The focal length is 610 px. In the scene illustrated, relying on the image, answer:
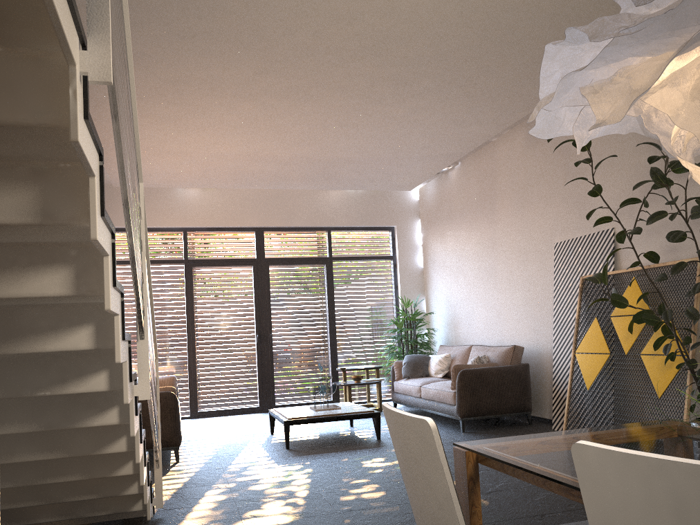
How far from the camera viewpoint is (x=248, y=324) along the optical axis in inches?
378

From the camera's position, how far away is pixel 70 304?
216cm

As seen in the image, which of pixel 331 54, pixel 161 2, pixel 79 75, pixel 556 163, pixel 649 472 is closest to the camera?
pixel 649 472

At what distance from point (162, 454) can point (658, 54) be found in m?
6.02

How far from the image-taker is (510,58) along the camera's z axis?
535cm

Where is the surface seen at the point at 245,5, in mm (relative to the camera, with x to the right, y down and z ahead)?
(-712, -1756, 4291)

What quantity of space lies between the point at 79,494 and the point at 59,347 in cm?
169

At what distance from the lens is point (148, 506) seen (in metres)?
3.71

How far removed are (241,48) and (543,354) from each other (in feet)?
15.1

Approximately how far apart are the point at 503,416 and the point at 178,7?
5145mm

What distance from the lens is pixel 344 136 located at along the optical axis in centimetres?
717

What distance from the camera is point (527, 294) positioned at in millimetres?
7306

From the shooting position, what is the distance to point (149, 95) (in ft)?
18.7

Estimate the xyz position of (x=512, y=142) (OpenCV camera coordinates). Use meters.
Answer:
(1.99, -1.47, 7.62)

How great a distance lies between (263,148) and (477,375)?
366 cm

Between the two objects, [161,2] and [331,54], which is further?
[331,54]

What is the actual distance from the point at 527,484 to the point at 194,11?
4062mm

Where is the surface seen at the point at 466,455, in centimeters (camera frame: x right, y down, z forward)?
(42, 69, 215)

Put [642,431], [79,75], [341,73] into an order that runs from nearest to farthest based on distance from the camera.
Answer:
[79,75]
[642,431]
[341,73]

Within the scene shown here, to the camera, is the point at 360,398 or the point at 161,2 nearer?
the point at 161,2

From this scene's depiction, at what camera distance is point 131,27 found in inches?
177

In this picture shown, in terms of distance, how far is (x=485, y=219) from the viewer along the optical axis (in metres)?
8.28
